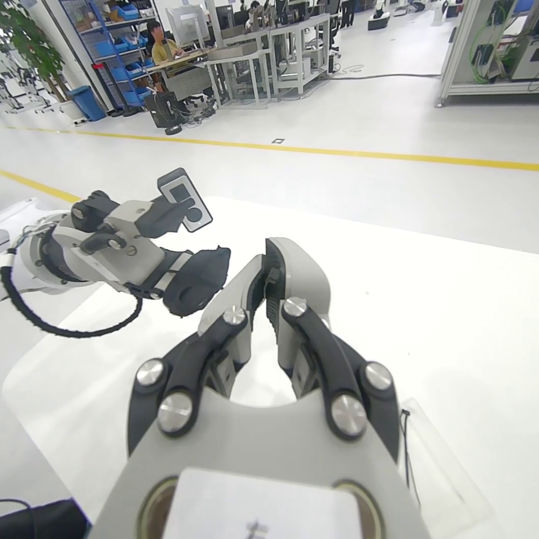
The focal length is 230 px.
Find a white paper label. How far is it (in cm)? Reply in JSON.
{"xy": [211, 504], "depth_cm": 4.2}
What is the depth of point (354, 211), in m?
1.591
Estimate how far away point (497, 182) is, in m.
1.517
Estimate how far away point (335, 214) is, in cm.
160.1
